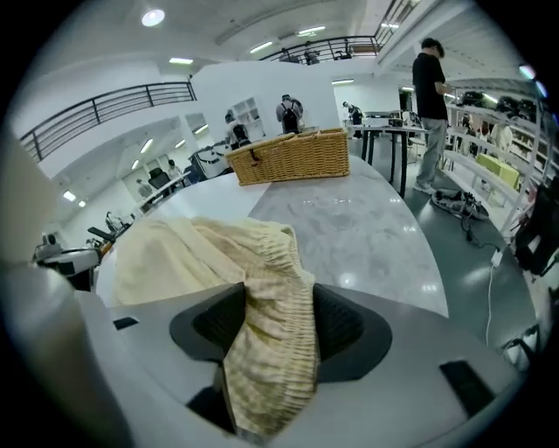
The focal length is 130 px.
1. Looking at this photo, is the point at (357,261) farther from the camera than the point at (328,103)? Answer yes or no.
no
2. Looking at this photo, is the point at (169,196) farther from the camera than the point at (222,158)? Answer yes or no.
no
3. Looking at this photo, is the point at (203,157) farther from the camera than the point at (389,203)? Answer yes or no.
yes
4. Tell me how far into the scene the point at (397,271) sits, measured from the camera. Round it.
4 in
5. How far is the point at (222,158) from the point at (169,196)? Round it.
139 in
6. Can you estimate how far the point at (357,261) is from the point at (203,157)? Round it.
160 in
